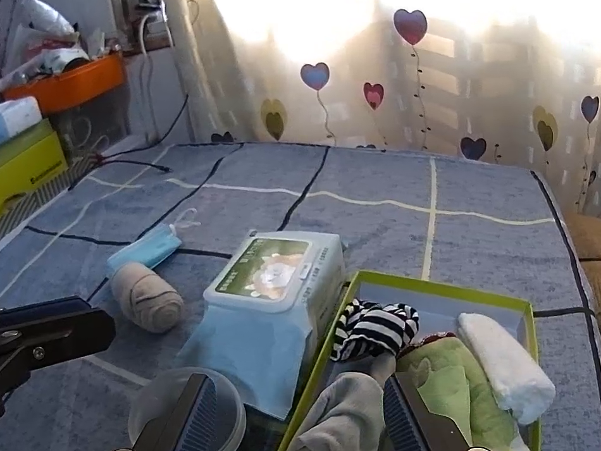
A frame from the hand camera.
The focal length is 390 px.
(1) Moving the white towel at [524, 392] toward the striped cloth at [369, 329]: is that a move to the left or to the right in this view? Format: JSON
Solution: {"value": "left"}
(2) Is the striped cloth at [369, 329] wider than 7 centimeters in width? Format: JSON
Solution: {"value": false}
